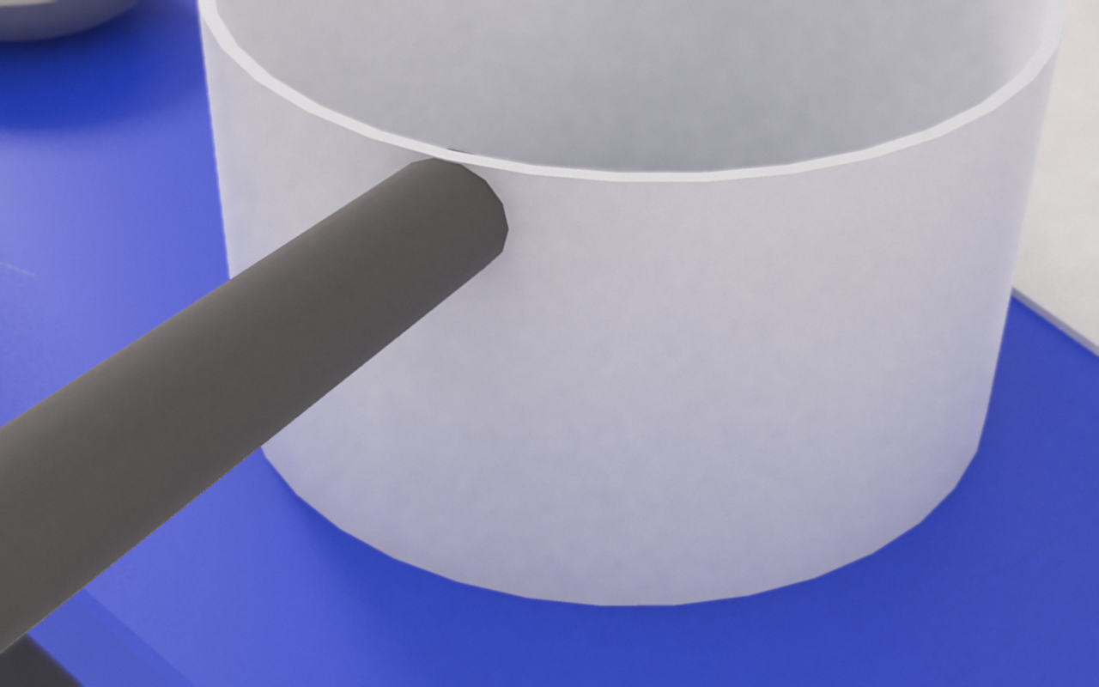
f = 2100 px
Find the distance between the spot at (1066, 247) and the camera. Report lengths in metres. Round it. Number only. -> 0.51
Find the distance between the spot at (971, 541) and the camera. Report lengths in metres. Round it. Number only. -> 0.42
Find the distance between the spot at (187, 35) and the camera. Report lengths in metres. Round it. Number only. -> 0.60
